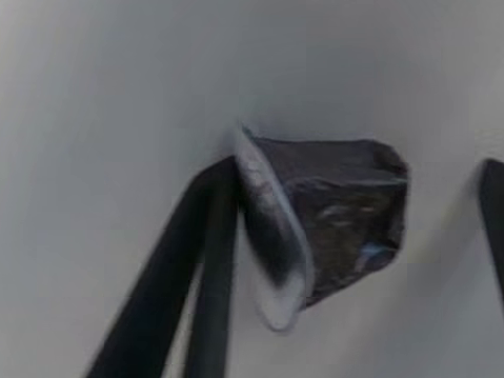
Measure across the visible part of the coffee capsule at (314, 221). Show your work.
True size ≈ 2.9 cm
Endpoints: (245, 232), (406, 208)
Size in the image = √((406 - 245)² + (232 - 208)²) = 163 px
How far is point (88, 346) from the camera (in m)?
0.148
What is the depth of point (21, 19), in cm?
10.8
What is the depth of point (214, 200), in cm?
11.6
